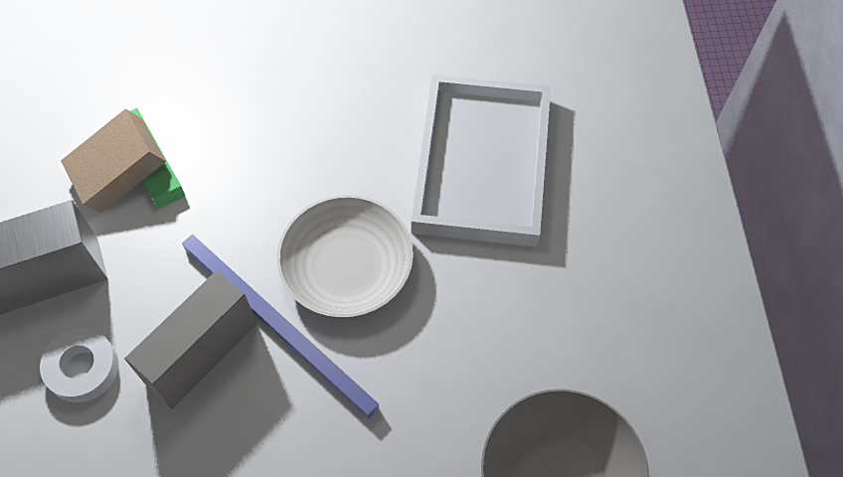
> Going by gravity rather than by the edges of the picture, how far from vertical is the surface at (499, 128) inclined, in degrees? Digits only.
90
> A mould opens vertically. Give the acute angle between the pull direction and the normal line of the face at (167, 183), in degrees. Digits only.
0
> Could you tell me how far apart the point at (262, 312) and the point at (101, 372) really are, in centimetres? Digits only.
15.5
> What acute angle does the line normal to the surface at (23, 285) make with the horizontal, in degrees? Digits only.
0
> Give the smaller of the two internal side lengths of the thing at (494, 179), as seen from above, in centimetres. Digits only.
11.1
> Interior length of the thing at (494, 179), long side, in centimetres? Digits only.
16.3
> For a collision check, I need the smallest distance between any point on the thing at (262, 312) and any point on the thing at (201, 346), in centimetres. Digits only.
0.5
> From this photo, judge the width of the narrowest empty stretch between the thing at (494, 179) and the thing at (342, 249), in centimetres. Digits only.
0.8
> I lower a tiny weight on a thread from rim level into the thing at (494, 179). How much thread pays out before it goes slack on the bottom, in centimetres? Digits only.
1.8
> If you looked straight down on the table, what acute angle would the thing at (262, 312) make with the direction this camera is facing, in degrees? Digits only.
48
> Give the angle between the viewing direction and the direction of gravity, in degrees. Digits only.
27
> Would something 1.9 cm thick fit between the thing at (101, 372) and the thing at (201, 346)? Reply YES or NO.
YES
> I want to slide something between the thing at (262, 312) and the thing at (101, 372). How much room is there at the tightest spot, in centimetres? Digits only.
11.4
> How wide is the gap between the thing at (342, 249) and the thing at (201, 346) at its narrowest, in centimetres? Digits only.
3.9
